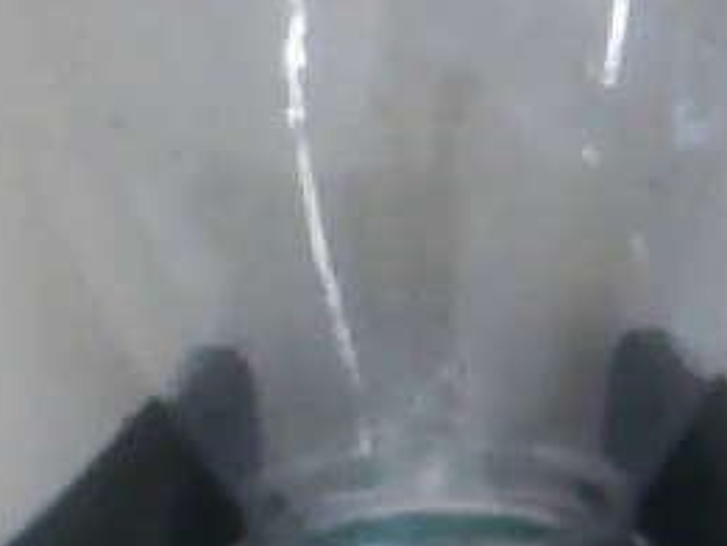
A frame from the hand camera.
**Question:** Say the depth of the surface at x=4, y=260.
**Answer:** 14 cm

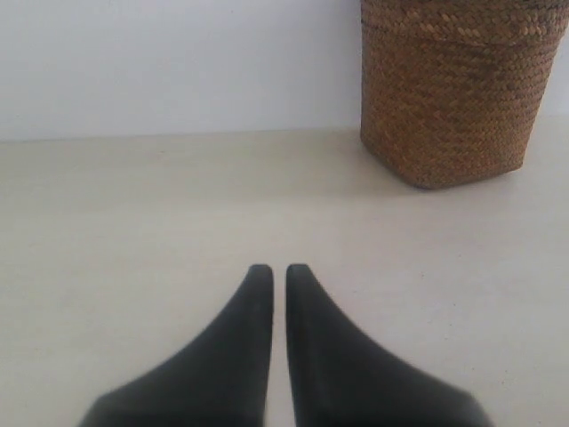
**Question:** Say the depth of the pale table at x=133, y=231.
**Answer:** 46 cm

